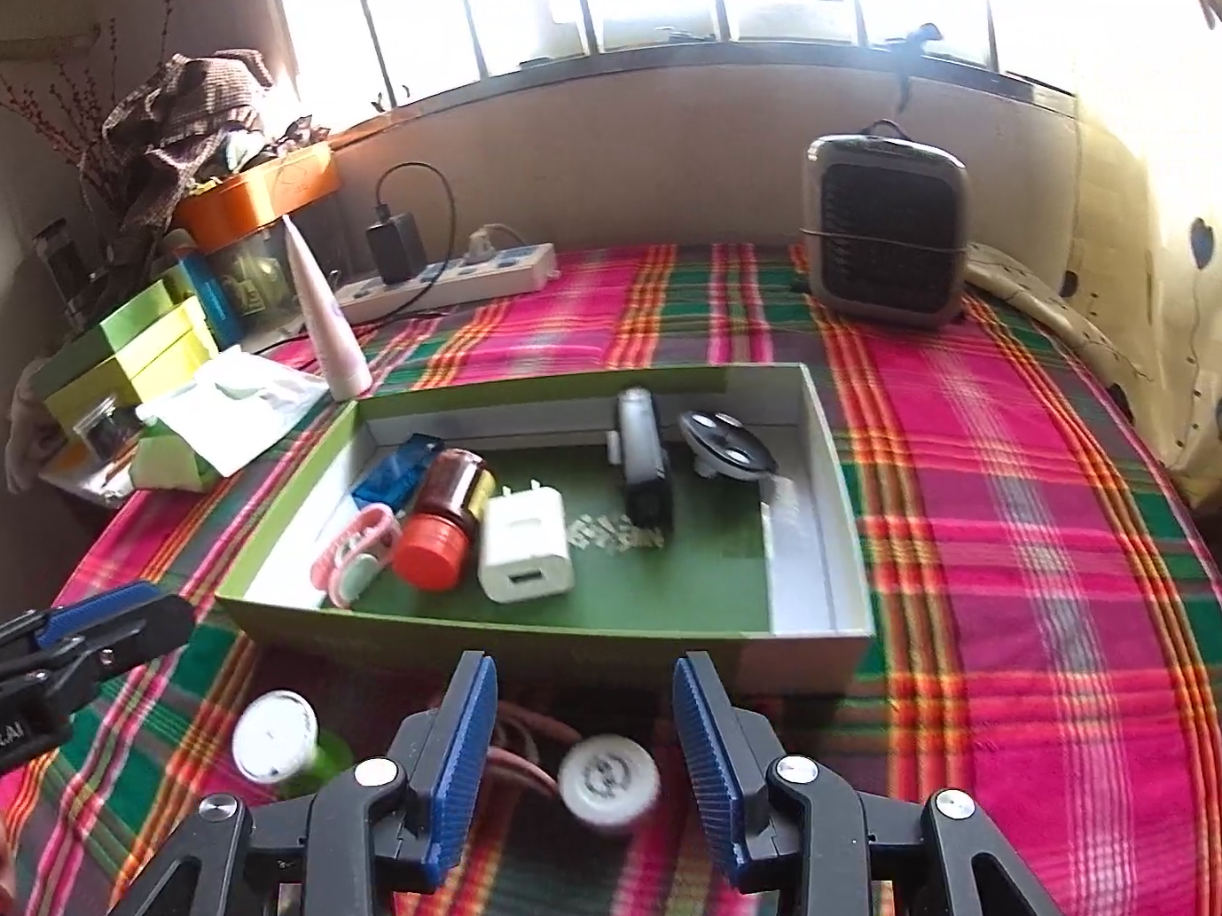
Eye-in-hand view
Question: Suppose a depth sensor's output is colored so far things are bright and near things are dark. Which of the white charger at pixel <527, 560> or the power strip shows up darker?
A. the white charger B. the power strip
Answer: A

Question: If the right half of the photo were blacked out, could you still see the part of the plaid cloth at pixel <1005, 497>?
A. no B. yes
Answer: A

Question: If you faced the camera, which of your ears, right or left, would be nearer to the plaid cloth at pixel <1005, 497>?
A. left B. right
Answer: A

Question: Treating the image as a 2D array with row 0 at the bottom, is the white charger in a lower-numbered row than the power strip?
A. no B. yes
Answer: B

